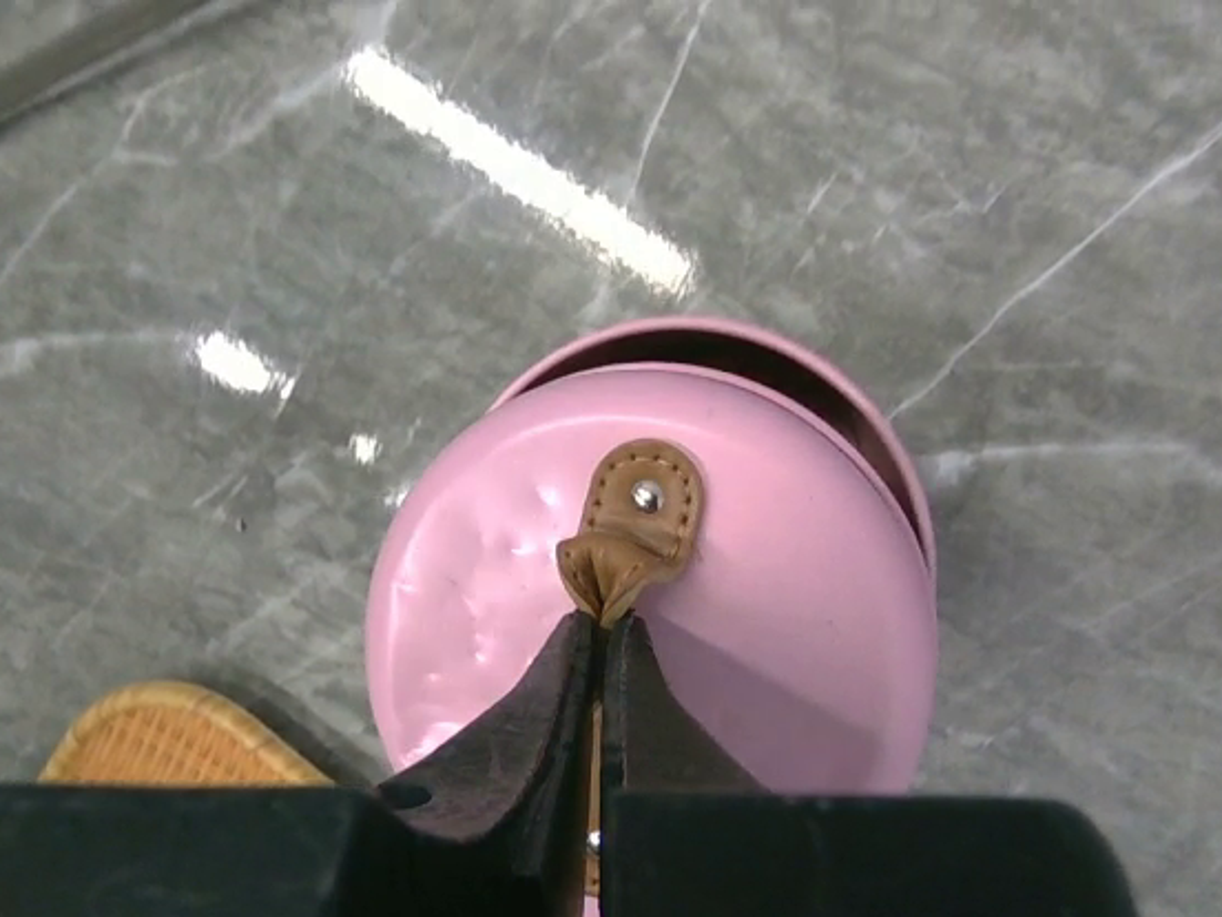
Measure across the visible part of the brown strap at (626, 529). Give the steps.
Real span: about 2.0 cm
Opposite edges: (584, 508), (686, 561)
Span in the image = sqrt((686 - 584)^2 + (561 - 508)^2) = 115 px
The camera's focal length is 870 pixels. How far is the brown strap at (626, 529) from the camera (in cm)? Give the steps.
Distance from the camera = focal length * real span / span in the image = 870 * 2.0 / 115 = 15.1 cm
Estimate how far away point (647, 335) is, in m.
0.175
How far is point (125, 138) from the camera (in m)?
0.346
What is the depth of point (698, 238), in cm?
31.6
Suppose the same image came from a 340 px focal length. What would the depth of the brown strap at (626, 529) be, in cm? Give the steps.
Distance from the camera = focal length * real span / span in the image = 340 * 2.0 / 115 = 5.9 cm
